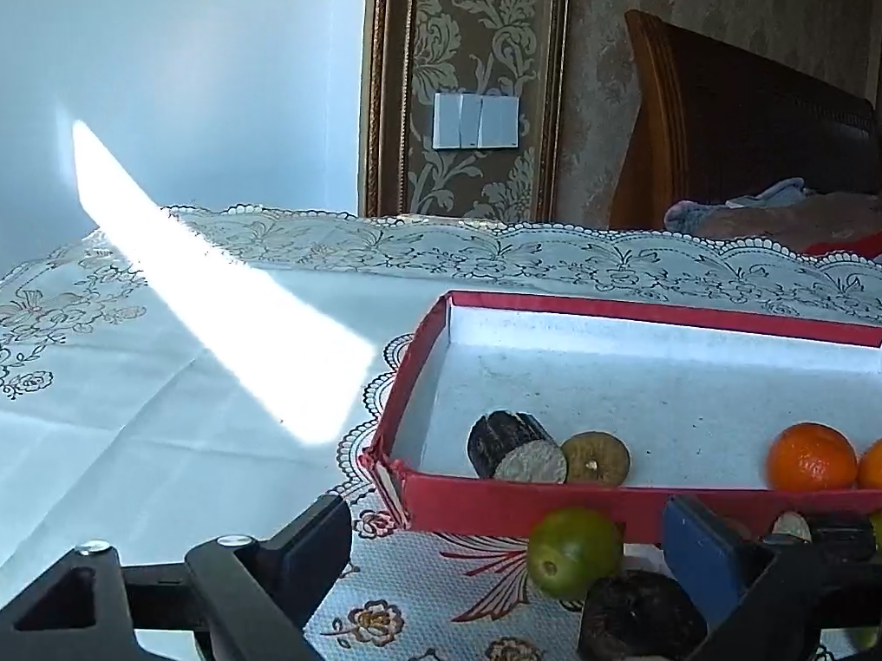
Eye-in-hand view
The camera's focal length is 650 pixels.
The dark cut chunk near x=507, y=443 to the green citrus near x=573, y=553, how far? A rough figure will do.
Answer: About 2 in apart.
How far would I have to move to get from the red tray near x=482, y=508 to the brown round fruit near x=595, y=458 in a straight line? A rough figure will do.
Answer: Close to 2 in.
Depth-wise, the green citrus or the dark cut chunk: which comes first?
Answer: It looks like the green citrus is nearer.
